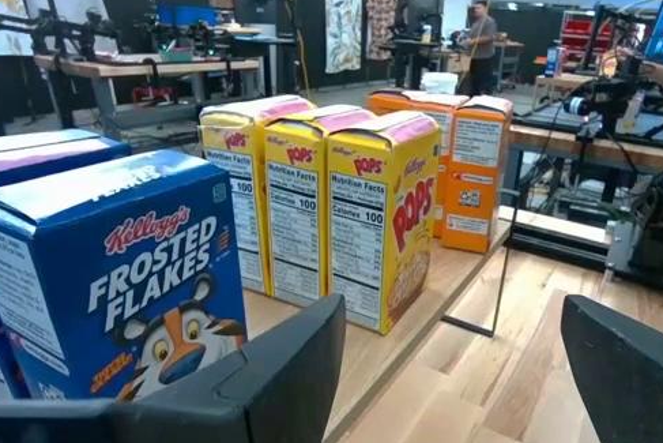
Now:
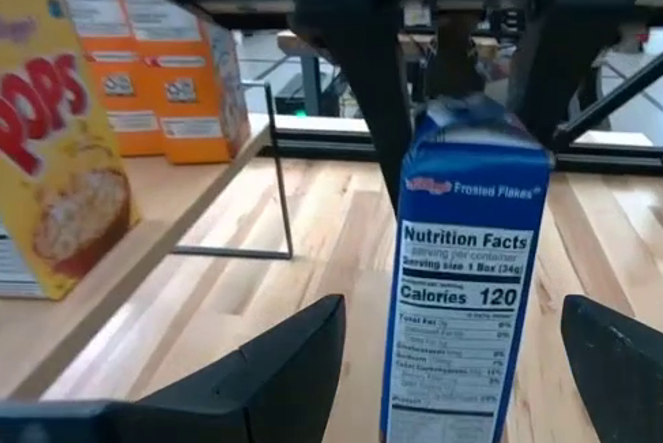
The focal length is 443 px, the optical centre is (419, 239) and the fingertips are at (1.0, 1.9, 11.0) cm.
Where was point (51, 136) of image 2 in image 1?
[412, 229]
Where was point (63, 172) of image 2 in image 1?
[410, 252]
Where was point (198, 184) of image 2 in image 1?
[463, 268]
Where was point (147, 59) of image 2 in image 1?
[454, 173]
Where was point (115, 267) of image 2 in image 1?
[412, 320]
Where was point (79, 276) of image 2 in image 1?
[395, 321]
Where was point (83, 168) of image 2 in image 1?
[417, 250]
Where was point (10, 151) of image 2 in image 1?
[398, 238]
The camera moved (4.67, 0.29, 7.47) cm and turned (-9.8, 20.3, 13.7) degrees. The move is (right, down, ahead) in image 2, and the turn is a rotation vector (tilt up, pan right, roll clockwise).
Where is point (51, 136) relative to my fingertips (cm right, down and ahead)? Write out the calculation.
Same point in image 1: (412, 229)
Lens distortion: small
Without the rotation = (412, 229) rotated by (9.8, -20.3, -13.7) degrees = (234, 171)
Shift in x = 234 - 51 = 183 px
Pixels from centre = 234 - 419 = -185 px
Depth = (focal length · move right - pixels from centre · move ahead) / shift = (443 · 4.67 - (-185) · 7.47) / 183 = (2068.81 - (-1381.95)) / 183 = 3450.76 / 183 = 18.9 cm
Right of the camera ≈ -16.0 cm
Down from the camera ≈ -4.4 cm
Offset = (right, down, depth) - fingertips = (-16.0, -4.4, 18.9) - (1.0, 1.9, 11.0) = (-17.0, -6.3, 7.9) cm
Between the fingers? no
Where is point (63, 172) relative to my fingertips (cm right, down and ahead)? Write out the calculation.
Same point in image 1: (410, 252)
Lens distortion: small
Without the rotation = (410, 252) rotated by (9.8, -20.3, -13.7) degrees = (239, 196)
Shift in x = 239 - 63 = 176 px
Pixels from centre = 239 - 419 = -180 px
Depth = (focal length · move right - pixels from centre · move ahead) / shift = (443 · 4.67 - (-180) · 7.47) / 176 = (2068.81 - (-1344.6)) / 176 = 3413.41 / 176 = 19.4 cm
Right of the camera ≈ -15.8 cm
Down from the camera ≈ -3.0 cm
Offset = (right, down, depth) - fingertips = (-15.8, -3.0, 19.4) - (1.0, 1.9, 11.0) = (-16.8, -4.9, 8.4) cm
Between the fingers? no
